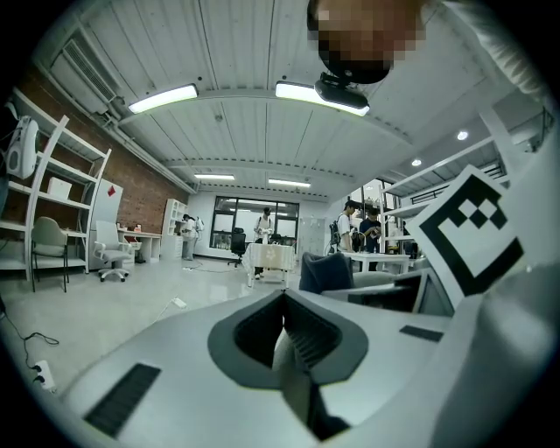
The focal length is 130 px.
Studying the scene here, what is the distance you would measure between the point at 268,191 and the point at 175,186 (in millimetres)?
3403

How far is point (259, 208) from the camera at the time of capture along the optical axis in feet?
16.005

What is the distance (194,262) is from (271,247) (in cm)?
280.4

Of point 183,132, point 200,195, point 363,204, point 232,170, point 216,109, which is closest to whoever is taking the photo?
point 216,109

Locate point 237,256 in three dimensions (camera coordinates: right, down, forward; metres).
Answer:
(-1.583, 1.177, 4.655)

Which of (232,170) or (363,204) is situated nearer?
(232,170)

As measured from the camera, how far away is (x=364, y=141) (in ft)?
6.877

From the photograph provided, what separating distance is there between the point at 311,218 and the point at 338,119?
11.563 feet

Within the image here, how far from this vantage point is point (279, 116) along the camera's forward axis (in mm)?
1867

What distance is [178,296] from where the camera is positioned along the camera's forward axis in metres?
1.386

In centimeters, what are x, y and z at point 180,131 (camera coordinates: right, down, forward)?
(-210.9, -197.4, 204.1)

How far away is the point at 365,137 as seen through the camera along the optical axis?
78.63 inches

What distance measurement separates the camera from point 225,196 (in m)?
4.758

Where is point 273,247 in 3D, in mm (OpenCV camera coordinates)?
(-127, 395, 2308)

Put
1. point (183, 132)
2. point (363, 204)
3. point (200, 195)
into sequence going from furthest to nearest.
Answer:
point (363, 204)
point (200, 195)
point (183, 132)

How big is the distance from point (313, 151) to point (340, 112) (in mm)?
1253

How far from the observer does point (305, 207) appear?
16.505 feet

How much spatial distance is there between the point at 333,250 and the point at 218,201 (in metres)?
4.348

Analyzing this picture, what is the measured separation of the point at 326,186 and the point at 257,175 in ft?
7.756

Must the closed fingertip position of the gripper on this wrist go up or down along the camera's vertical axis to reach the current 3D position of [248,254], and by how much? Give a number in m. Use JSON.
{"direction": "down", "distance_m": 0.449}

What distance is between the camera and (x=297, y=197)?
504.3 centimetres

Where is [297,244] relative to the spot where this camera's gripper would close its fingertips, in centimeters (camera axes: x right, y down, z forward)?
(60.6, 68.3, 475.9)

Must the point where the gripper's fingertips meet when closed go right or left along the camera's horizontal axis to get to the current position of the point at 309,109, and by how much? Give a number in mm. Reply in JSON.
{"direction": "right", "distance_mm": 443}

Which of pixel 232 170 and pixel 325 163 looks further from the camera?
pixel 232 170

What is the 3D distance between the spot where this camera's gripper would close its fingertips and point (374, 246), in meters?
2.279

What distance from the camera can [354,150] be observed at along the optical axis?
240.4cm
